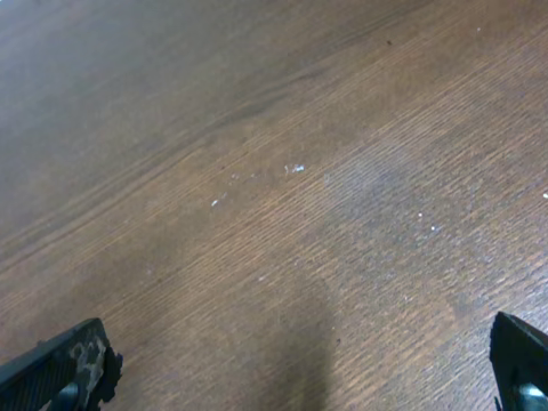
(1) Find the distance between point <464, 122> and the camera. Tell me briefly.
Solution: Estimated at 0.220 m.
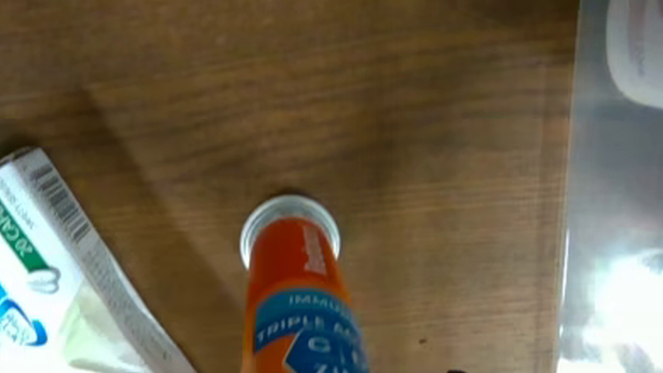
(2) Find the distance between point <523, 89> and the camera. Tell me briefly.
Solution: Estimated at 0.191 m.
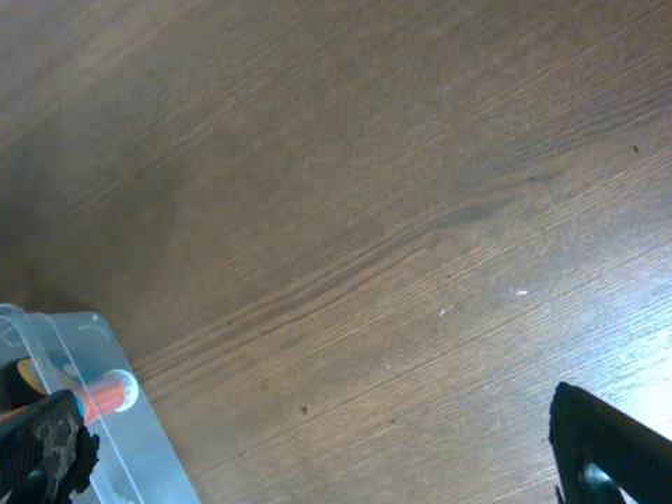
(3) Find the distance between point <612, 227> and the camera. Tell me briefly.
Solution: Estimated at 0.329 m.
